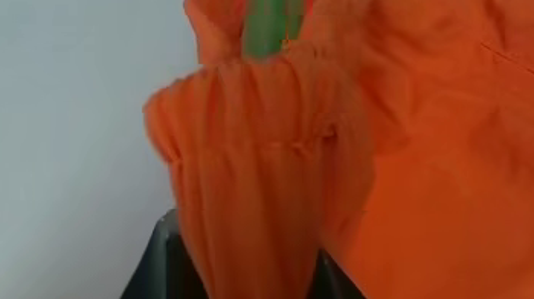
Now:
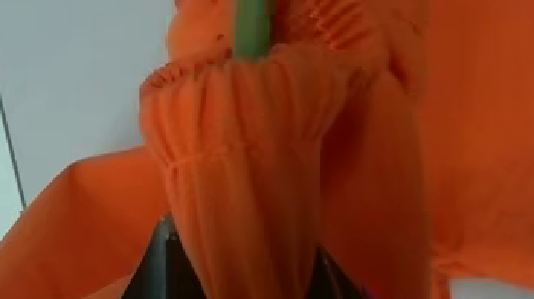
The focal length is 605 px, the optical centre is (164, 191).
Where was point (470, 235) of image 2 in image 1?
out of view
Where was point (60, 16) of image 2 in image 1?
out of view
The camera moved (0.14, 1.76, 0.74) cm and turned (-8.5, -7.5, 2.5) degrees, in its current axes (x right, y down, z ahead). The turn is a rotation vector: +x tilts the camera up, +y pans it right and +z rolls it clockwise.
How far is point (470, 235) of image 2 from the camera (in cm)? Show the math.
In image 1: out of view, so can't triangulate
Estimated depth ≈ 18.6 cm
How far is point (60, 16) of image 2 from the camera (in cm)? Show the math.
In image 1: out of view, so can't triangulate
Estimated depth ≈ 29.9 cm
